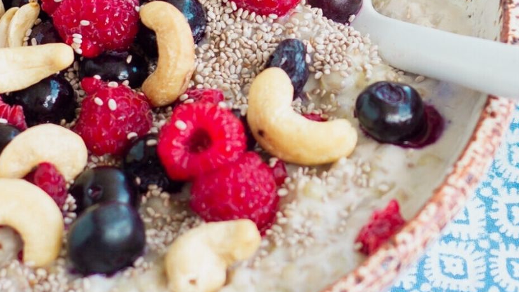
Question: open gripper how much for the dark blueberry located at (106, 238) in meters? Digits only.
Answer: 0.018

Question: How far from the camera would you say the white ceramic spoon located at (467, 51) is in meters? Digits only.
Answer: 0.427

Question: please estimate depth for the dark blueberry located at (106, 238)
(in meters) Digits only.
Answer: 0.408

